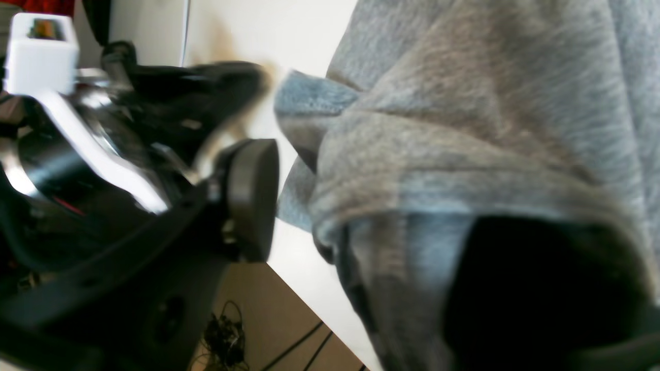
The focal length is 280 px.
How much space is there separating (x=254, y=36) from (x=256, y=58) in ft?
0.063

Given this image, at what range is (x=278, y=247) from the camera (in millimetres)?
270

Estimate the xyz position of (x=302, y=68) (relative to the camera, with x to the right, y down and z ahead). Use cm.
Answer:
(-2.2, -9.2, 22.2)

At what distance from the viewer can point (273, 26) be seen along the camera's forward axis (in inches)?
9.36

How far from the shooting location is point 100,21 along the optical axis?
0.501m

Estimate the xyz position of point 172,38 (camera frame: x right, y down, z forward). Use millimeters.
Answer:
(-203, -189, 361)

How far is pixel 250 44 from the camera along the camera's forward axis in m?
0.261

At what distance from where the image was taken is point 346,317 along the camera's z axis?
22.3 cm

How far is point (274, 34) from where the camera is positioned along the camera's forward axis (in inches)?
9.38

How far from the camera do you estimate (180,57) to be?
351 millimetres

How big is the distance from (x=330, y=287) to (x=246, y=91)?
0.590 ft

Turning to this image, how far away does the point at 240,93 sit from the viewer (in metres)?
0.241

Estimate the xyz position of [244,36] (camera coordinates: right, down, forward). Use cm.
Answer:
(-8.1, -14.0, 26.5)

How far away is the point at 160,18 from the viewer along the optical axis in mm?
379
